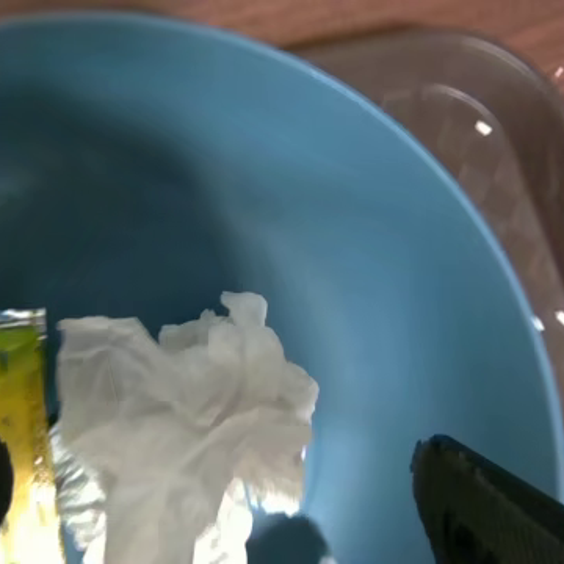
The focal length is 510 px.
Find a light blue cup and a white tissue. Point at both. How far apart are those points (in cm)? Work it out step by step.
Light blue cup: at (94, 163), depth ≈ 14.7 cm
White tissue: at (188, 406), depth ≈ 12.8 cm
Difference in the image plane ≈ 7.1 cm
Depth difference = 14.7 − 12.8 = 1.9 cm
Distance = √(difference in the image plane² + depth difference²) = √(7.1² + 1.9²) = 7.3 cm
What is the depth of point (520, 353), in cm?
12.4
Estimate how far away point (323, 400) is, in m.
0.16
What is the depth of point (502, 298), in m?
0.12
